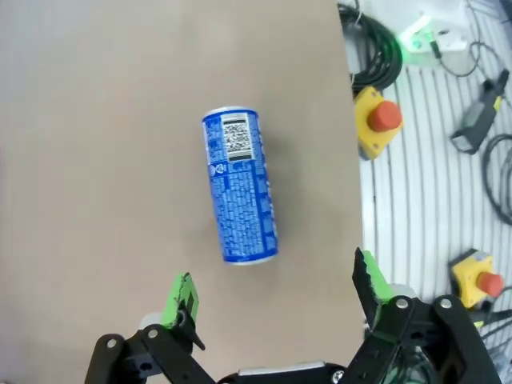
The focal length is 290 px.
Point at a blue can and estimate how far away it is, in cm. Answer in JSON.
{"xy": [237, 167], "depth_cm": 23.4}
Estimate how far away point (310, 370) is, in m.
0.074
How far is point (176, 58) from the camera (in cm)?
28.5
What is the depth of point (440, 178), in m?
0.423
